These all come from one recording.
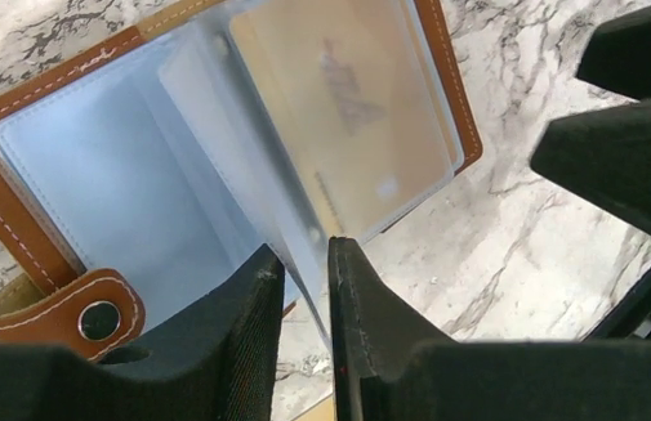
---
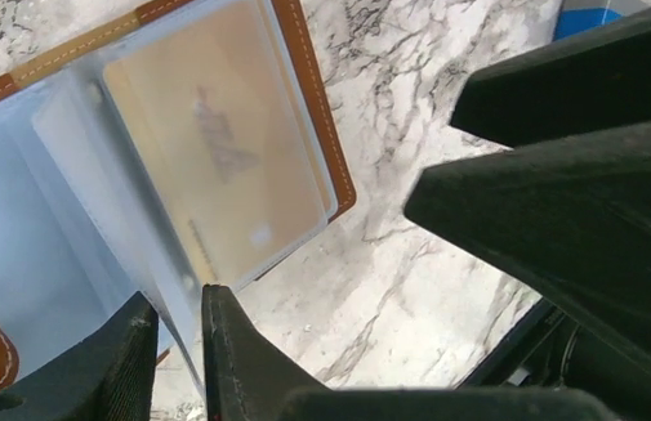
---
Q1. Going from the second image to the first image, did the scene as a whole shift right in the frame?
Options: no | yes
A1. yes

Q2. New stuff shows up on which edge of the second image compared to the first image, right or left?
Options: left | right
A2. right

